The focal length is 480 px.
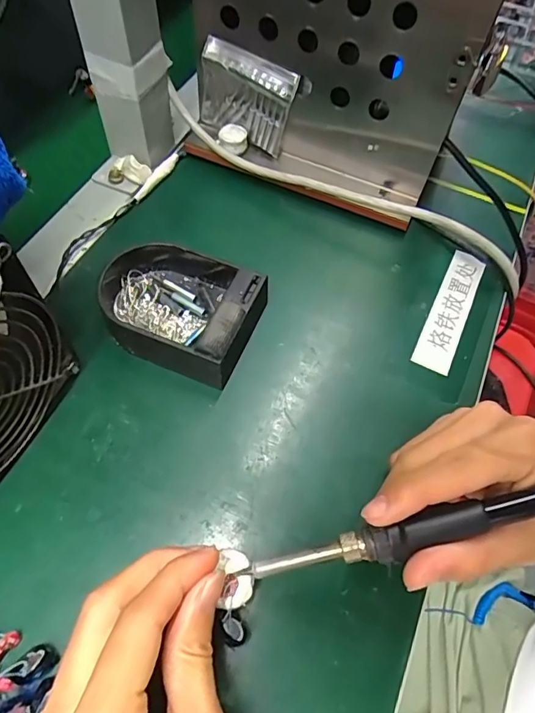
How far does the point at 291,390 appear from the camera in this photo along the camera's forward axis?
0.310 m

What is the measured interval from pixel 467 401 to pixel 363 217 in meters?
0.171

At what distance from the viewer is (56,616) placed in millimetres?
240

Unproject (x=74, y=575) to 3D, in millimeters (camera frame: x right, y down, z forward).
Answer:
(-101, 114, 250)

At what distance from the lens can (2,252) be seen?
207 millimetres

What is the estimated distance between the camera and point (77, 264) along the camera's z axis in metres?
0.351

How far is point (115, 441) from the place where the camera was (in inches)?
11.29

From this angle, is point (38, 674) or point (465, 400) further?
point (465, 400)

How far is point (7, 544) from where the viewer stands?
0.258 m

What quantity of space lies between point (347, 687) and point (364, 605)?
0.123 feet

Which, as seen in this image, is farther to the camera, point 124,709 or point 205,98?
point 205,98

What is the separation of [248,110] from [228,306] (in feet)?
0.616

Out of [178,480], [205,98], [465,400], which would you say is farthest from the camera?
[205,98]

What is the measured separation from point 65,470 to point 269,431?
0.394 ft

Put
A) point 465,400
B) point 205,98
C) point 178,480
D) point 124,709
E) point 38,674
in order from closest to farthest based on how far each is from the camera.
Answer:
point 124,709 < point 38,674 < point 178,480 < point 465,400 < point 205,98

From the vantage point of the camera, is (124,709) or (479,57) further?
(479,57)

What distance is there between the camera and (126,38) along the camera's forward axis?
12.34 inches

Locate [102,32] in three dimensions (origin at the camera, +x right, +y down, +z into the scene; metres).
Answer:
(-0.109, -0.213, 0.316)

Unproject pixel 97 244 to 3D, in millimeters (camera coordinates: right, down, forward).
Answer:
(-130, -86, 367)

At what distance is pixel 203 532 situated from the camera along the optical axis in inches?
10.39

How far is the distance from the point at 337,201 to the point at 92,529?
293 mm

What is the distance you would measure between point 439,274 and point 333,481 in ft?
0.620

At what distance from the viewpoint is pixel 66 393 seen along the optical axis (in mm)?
300
